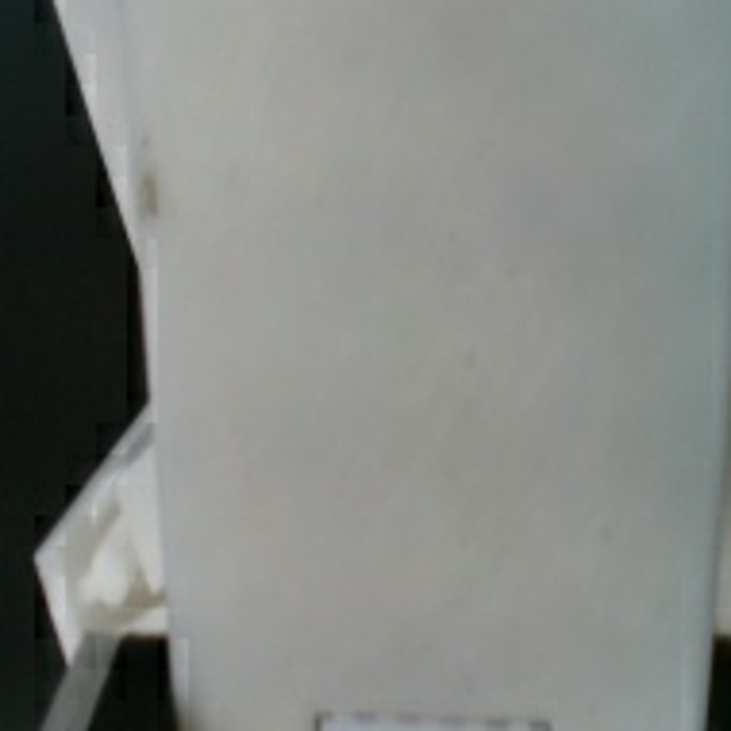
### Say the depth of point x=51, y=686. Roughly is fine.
Depth: 27 centimetres.

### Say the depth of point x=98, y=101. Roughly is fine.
Depth: 21 centimetres.

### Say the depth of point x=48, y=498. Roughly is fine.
Depth: 25 centimetres.

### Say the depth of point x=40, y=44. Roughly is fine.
Depth: 22 centimetres.

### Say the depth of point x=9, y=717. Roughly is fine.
Depth: 28 centimetres.

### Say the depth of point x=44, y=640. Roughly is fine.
Depth: 27 centimetres.

